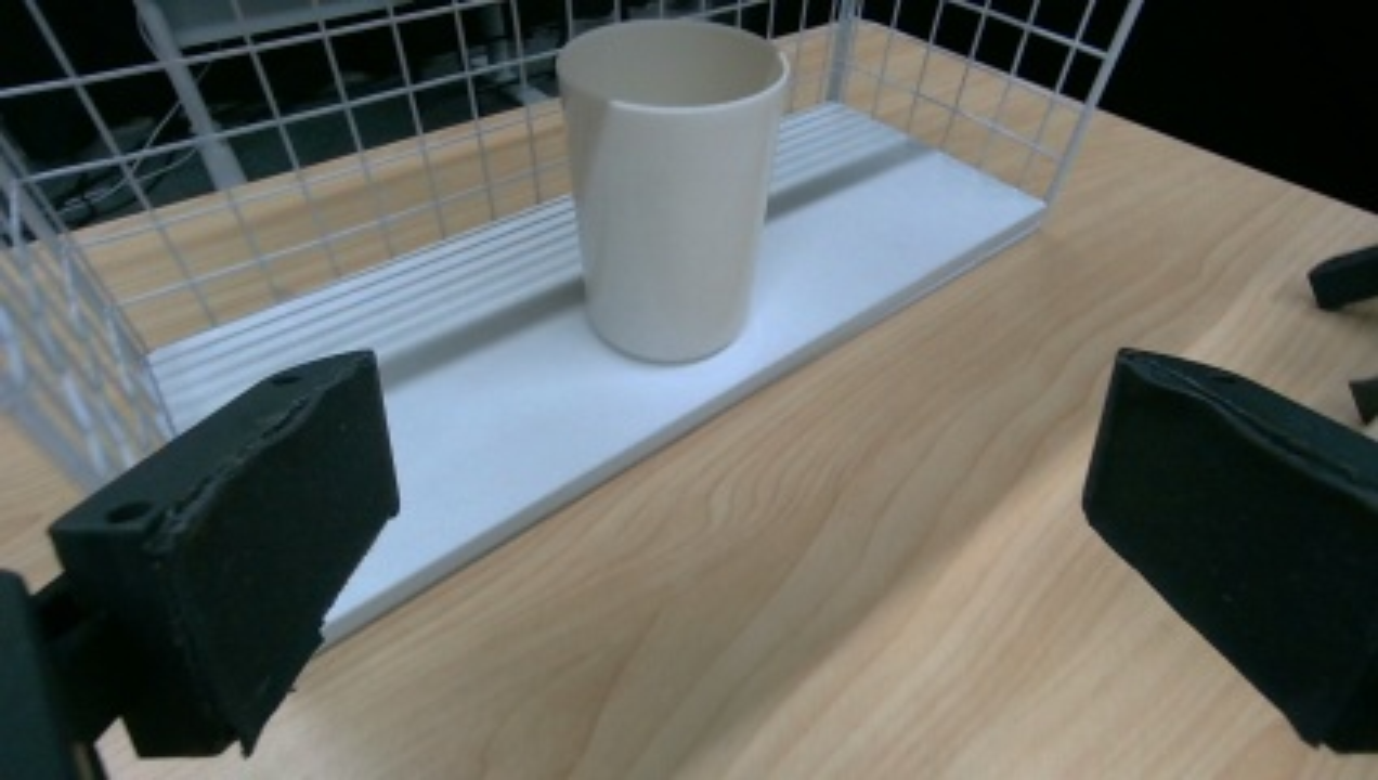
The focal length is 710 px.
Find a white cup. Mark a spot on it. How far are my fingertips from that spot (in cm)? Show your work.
Where the fingertips would meet: at (753, 430), depth ≈ 11.2 cm
White cup: at (671, 86), depth ≈ 25.3 cm
Forward = object depth − fingertip depth = 25.3 − 11.2 = 14.1 cm
Right of the fingertips ≈ -1.6 cm
Down from the fingertips ≈ -11.6 cm
Straight-line distance = √(forward² + right² + down²) = √(14.1² + (-1.6)² + (-11.6)²) = 18.3 cm
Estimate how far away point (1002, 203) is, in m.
0.37
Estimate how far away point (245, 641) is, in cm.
5.9
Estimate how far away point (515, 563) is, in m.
0.23
